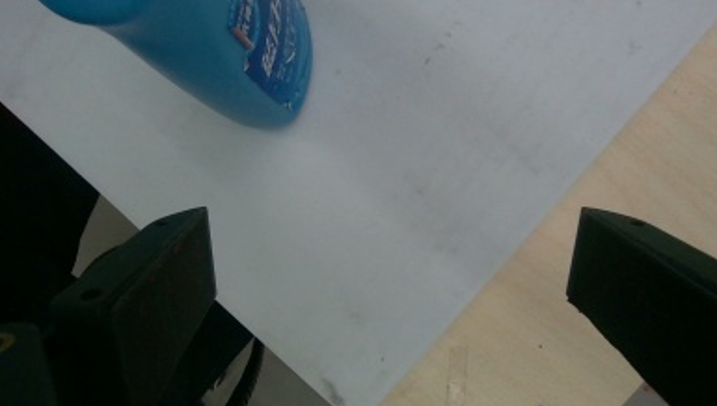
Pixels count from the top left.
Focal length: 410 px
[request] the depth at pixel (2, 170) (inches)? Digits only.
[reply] 16
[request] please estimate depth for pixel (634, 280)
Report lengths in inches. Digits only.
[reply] 3
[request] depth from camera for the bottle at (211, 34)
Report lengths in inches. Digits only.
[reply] 6
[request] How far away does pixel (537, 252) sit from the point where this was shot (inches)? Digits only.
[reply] 10
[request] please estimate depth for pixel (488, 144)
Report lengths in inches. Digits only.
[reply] 10
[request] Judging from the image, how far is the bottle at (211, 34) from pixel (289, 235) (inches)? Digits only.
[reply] 6
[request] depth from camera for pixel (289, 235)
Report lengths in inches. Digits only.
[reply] 10
